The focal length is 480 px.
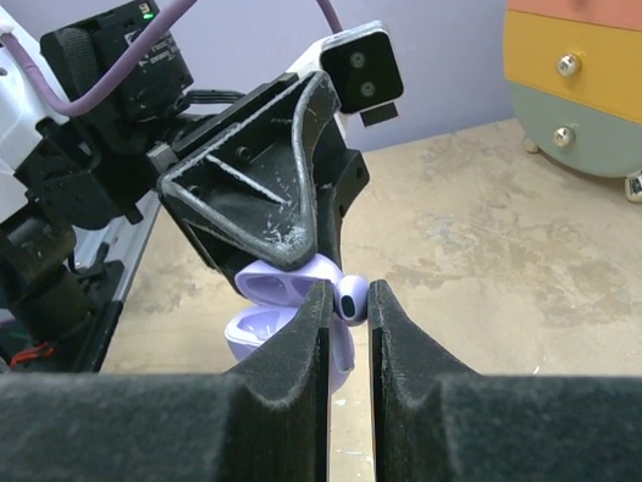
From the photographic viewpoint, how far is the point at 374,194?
1.983ft

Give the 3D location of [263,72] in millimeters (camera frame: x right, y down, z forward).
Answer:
(-79, -232, 664)

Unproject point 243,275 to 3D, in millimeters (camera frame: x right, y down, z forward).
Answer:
(-28, 13, 180)

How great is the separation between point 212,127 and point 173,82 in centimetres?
6.9

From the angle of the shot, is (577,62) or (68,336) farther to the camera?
(68,336)

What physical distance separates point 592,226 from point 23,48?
1.617ft

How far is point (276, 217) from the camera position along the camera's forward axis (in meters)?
0.186

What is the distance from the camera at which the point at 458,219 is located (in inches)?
20.61

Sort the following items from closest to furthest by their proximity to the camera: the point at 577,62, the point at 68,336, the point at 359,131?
the point at 577,62 → the point at 68,336 → the point at 359,131

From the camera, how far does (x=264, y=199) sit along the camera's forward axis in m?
0.199

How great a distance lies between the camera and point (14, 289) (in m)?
0.437

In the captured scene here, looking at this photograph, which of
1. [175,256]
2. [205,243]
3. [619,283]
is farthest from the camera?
[175,256]

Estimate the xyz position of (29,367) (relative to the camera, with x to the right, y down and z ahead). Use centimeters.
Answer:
(-27.7, 12.1, 47.4)

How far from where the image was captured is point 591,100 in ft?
1.485

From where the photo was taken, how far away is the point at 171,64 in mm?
276

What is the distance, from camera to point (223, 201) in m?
0.209

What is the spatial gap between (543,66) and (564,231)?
0.179 meters

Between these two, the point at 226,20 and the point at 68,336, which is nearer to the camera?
the point at 68,336

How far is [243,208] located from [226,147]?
3.7cm

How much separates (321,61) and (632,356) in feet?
1.009

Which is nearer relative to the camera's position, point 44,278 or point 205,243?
point 205,243

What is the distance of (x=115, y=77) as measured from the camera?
241mm

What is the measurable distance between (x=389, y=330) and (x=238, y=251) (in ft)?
0.443
